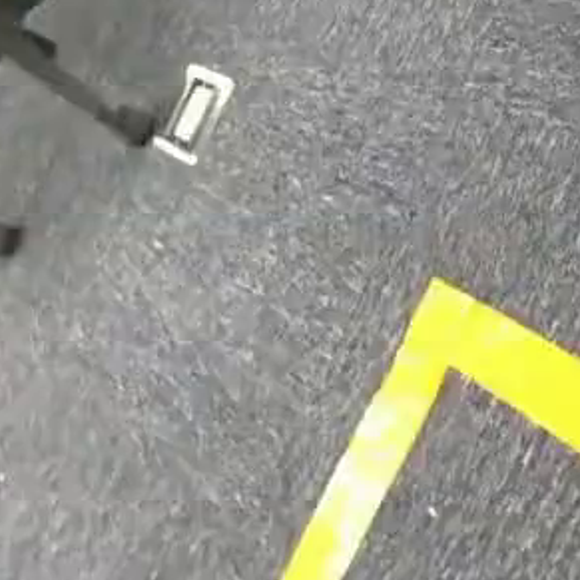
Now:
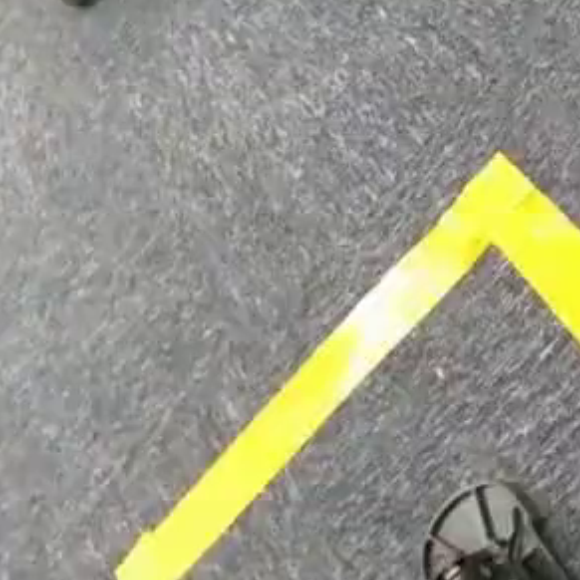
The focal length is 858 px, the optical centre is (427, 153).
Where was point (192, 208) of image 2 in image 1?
[152, 422]
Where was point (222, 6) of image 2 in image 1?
[143, 218]
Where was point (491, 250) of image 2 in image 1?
[450, 373]
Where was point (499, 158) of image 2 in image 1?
[435, 283]
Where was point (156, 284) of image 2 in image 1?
[131, 512]
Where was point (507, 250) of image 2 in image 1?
[465, 368]
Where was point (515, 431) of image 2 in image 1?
[520, 548]
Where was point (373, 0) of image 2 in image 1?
[285, 172]
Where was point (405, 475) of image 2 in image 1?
out of view
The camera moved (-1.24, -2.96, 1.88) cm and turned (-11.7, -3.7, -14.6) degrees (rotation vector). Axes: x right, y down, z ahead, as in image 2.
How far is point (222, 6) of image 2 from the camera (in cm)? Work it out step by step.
In image 1: (143, 218)
Lens distortion: small
With the camera's turn undone = (143, 218) rotated by (11.7, 3.7, 14.6) degrees = (215, -22)
Shift in y = -22 - 6 = -28 px
Pixels from centre = -22 - 153 = -175 px
Depth = (focal length × move down - pixels from centre × move ahead) / shift = (858 × (-2.96) - (-175) × 1.88) / (-28) = (-2539.68 - (-329)) / (-28) = -2210.68 / (-28) = 79.0 cm
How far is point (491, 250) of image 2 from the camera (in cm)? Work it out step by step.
In image 1: (450, 373)
Lens distortion: small
With the camera's turn undone = (450, 373) rotated by (11.7, 3.7, 14.6) degrees = (471, 201)
Shift in y = 201 - 250 = -49 px
Pixels from centre = 201 - 153 = 48 px
Depth = (focal length × move down - pixels from centre × move ahead) / shift = (858 × (-2.96) - 48 × 1.88) / (-49) = (-2539.68 - 90.24) / (-49) = -2629.92 / (-49) = 53.7 cm
